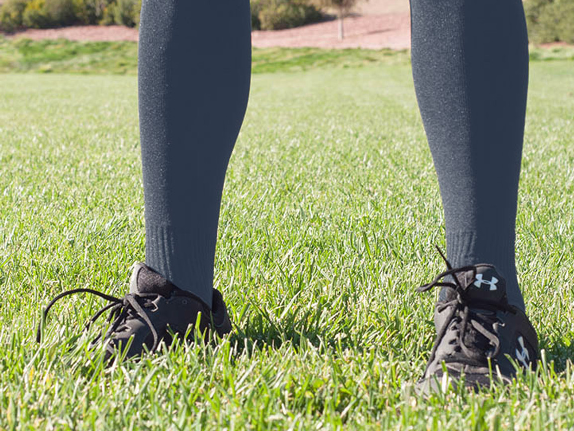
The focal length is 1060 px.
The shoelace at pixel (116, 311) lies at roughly 108.5 cm from the camera.
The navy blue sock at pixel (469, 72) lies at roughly 105.4 cm from the camera.
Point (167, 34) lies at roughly 108.7 cm from the camera.
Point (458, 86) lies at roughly 105.7 cm from the camera.
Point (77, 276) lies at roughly 132.4 cm from the camera.
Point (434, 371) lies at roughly 100.7 cm from the camera.
